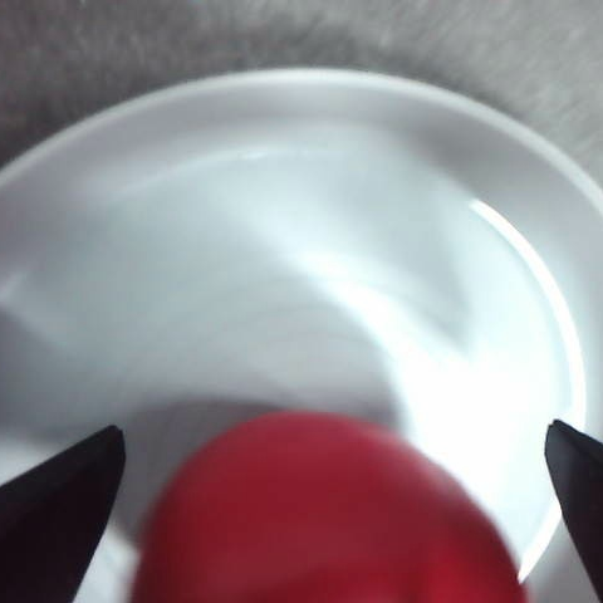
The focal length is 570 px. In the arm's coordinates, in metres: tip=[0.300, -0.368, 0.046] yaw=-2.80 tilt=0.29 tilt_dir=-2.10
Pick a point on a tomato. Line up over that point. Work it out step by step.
Tomato: at (322, 515)
Going straight down, the gripper lands at: (341, 439)
Gap right in the picture ~ -0.009 m
Gap up in the picture ~ -0.005 m
Picture right, in the arm's axes = (cos(yaw), sin(yaw)) = (cos(-2.80), sin(-2.80)) = (-0.942, -0.335)
Picture up, in the arm's axes = (-sin(yaw), cos(yaw)) = (0.335, -0.942)
Move = gap right * picture right + gap up * picture up = -0.009 * (-0.942, -0.335) + (-0.005) * (0.335, -0.942) = (0.007, 0.008) m
Goal = tip + move = (0.300, -0.368) + (0.007, 0.008) = (0.307, -0.360) m
Length of the move = sqrt(0.007**2 + 0.008**2) = 0.011 m
Lined up already (within 0.02 m)? 0.011 < 0.02, so yes
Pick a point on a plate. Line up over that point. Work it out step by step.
Plate: at (303, 251)
Going straight down, the gripper lands at: (341, 439)
Gap right in the picture ~ -0.006 m
Gap up in the picture ~ 0.039 m
Picture right, in the arm's axes = (cos(yaw), sin(yaw)) = (cos(-2.80), sin(-2.80)) = (-0.942, -0.335)
Picture up, in the arm's axes = (-sin(yaw), cos(yaw)) = (0.335, -0.942)
Move = gap right * picture right + gap up * picture up = -0.006 * (-0.942, -0.335) + 0.039 * (0.335, -0.942) = (0.019, -0.035) m
Goal = tip + move = (0.300, -0.368) + (0.019, -0.035) = (0.319, -0.403) m
Length of the move = sqrt(0.019**2 + (-0.035)**2) = 0.040 m
Lined up already (within 0.02 m)? 0.040 >= 0.02, so no
